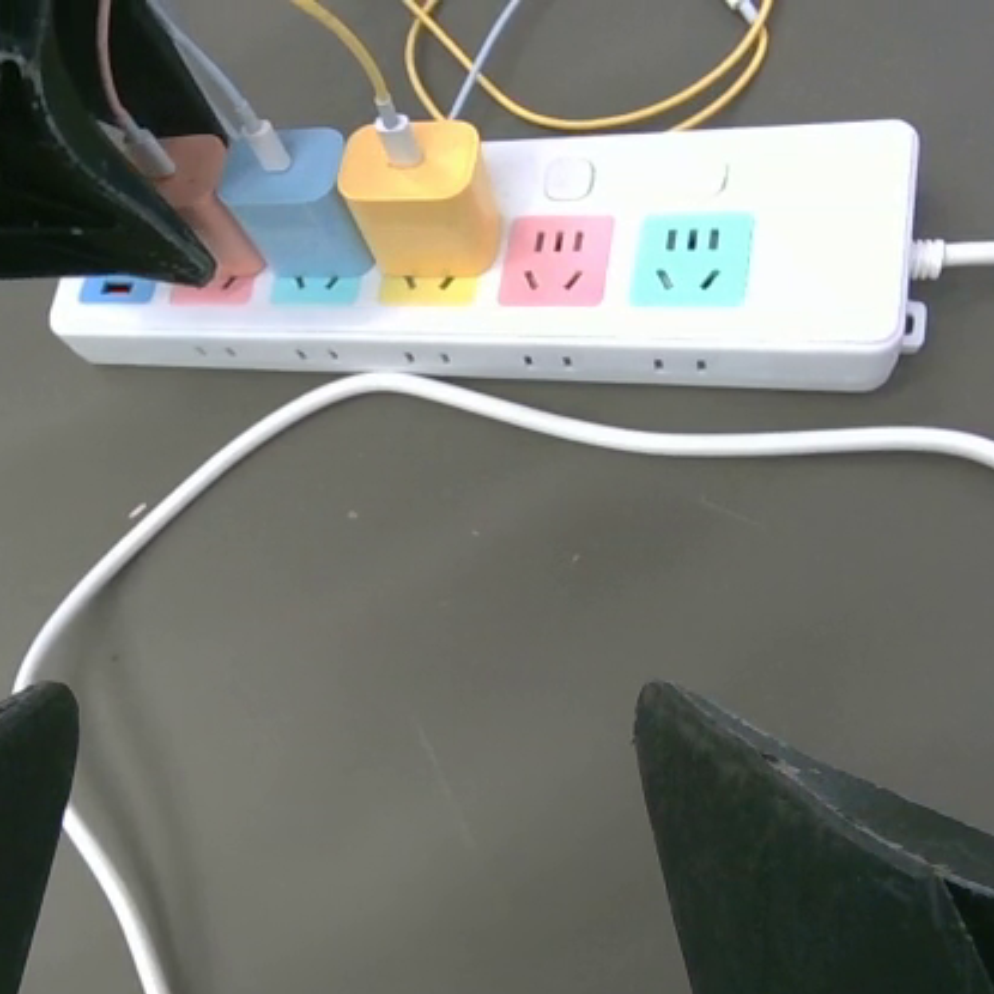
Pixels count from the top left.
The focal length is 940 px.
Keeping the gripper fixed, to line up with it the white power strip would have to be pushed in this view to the left.
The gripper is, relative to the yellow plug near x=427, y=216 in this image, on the left.
